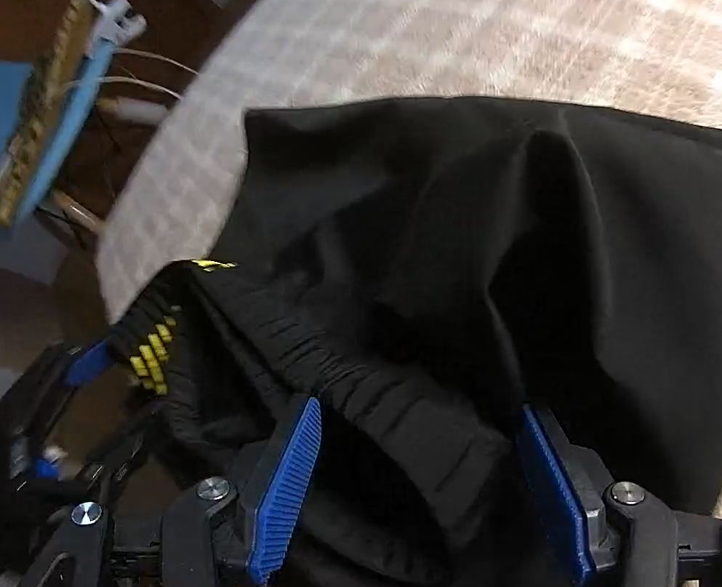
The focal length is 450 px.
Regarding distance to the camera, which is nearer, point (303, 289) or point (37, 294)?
point (303, 289)

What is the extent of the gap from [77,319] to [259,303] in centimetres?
144.1

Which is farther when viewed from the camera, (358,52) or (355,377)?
(358,52)

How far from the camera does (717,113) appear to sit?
0.12 meters

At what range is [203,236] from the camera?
0.886 ft

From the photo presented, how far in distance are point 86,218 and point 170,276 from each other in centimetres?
61.5

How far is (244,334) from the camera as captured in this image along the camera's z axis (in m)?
0.15

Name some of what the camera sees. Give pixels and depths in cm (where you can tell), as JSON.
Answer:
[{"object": "elastic waistband", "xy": [379, 401], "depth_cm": 12.8}, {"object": "bed", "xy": [626, 1], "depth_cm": 15.2}, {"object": "pants", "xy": [553, 233]}]

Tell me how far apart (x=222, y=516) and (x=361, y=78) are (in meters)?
0.23

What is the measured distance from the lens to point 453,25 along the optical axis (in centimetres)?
20.5

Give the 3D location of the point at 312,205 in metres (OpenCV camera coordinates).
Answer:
(-0.023, -0.040, 0.202)

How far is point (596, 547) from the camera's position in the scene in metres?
0.06

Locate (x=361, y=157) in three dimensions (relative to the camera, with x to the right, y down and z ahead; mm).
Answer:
(-1, -60, 192)

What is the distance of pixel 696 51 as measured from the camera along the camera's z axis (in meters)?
0.13

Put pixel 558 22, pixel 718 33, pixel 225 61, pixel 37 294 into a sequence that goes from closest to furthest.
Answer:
pixel 718 33 < pixel 558 22 < pixel 225 61 < pixel 37 294

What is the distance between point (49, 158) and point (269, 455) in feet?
2.07

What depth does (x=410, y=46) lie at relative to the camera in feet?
0.71

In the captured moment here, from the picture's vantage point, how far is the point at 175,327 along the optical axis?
0.19 m
